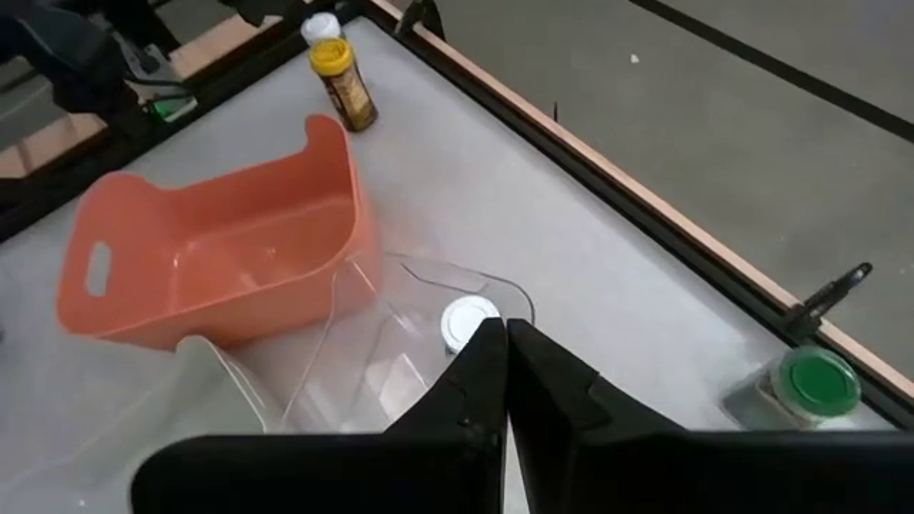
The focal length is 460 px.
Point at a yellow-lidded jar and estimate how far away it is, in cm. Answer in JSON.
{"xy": [332, 54], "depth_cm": 50.6}
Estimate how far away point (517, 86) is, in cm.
174.3
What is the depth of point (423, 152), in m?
0.57
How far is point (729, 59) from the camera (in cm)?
165.8
